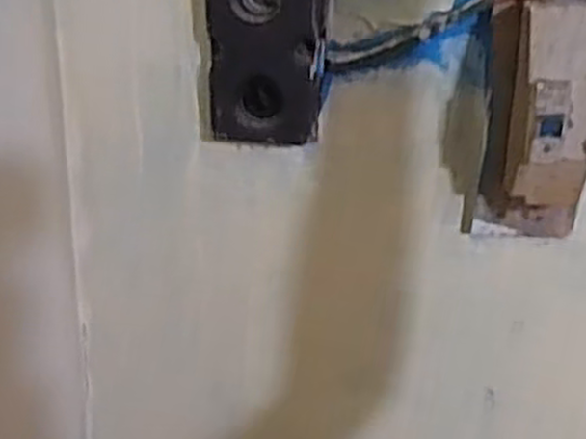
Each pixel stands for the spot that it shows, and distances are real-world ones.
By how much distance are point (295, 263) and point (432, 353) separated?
130mm

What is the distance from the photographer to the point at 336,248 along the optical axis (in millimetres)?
611

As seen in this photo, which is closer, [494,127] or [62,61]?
[494,127]

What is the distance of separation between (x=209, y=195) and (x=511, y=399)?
28.7cm

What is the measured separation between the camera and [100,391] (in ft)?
2.29

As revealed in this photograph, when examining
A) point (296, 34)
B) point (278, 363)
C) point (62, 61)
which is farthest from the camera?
point (278, 363)

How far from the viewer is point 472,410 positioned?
632mm

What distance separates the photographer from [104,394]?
70.2cm

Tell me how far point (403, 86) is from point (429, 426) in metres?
0.28

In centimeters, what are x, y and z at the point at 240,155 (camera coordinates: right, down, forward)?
(-4.1, -4.9, 59.6)

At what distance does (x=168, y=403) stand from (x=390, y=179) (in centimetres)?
29.7

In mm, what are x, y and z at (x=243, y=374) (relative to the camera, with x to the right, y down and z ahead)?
(-44, 139, 676)

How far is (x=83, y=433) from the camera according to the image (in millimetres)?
704

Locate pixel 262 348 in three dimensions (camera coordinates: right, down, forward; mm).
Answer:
(-26, 113, 662)

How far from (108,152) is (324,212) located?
0.598 ft

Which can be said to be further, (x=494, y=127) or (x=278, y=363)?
(x=278, y=363)

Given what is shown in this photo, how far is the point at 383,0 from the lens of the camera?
54.2 cm

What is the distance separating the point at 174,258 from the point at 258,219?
84mm

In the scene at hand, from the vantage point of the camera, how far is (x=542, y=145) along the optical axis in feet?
1.53

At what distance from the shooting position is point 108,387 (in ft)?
2.29

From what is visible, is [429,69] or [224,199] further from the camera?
[224,199]

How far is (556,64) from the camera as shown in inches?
18.50

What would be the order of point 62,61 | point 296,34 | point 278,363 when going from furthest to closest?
point 278,363
point 62,61
point 296,34
